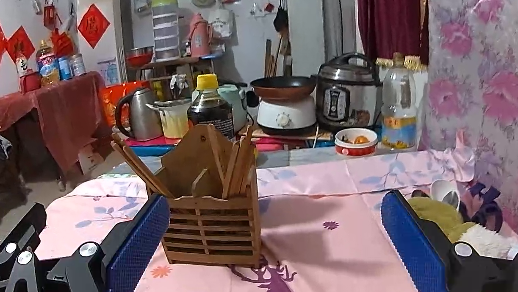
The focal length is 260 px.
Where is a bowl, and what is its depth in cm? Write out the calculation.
Position in the image: (344, 146)
Edges: (334, 142), (377, 142)
Size in pixels = 377 - 334 = 43 px
Physical size ~ 11.7 cm
Depth = focal length * physical size / size in pixels = 260 * 11.7 / 43 = 70.7 cm
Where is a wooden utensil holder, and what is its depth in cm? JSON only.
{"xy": [210, 231], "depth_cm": 32.4}
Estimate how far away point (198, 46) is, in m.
2.057
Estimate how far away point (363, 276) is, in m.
0.284
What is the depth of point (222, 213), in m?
0.316
